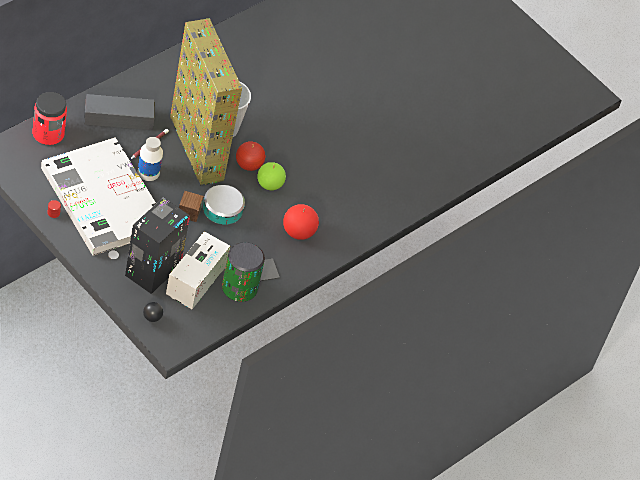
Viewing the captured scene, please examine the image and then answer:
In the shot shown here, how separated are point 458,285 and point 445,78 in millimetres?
649

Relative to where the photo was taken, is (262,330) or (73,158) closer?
(73,158)

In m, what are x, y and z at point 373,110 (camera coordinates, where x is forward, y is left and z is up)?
(4.732, -0.118, 0.286)

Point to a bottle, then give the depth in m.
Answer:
(150, 159), 4.453 m

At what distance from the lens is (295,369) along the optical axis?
4082 mm

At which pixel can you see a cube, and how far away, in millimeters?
(191, 204), 4434 millimeters

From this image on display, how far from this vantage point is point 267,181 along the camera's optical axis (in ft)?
14.785

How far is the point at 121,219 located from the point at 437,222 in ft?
4.804

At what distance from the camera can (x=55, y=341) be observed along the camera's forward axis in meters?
5.248

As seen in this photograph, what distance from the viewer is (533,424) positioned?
5326 mm

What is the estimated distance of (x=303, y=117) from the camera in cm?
468.6

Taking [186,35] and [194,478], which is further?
[194,478]

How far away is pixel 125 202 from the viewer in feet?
14.532

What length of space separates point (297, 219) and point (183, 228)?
278 millimetres

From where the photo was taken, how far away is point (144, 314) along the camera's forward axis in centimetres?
426.7

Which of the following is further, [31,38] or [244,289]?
[31,38]

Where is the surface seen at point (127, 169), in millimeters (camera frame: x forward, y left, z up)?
(4484, 402, 147)

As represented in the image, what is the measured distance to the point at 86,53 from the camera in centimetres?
483.5

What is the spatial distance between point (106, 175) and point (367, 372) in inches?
26.88
